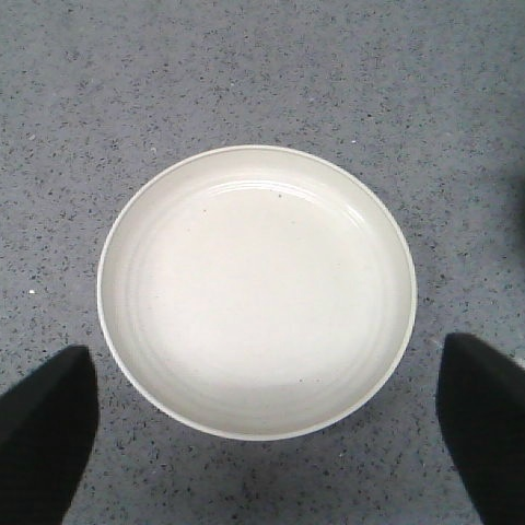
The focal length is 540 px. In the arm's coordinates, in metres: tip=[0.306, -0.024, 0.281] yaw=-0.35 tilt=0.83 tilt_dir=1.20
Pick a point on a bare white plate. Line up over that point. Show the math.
Bare white plate: pixel (258, 289)
Spot straight below the gripper: (246, 453)
Offset right in the picture ≈ 0.005 m
Offset up in the picture ≈ 0.097 m
Picture right, in the arm's axes = (cos(yaw), sin(yaw)) = (cos(-0.35), sin(-0.35)) = (0.939, -0.343)
Picture up, in the arm's axes = (-sin(yaw), cos(yaw)) = (0.343, 0.939)
Move = offset right × picture right + offset up × picture up = 0.005 × (0.939, -0.343) + 0.097 × (0.343, 0.939) = (0.038, 0.089) m
Target = tip + move = (0.306, -0.024) + (0.038, 0.089) = (0.344, 0.065) m
Length of the move = √(0.038² + 0.089²) = 0.097 m
Lined up before the move (within 0.02 m)? 0.097 ≥ 0.02, so no
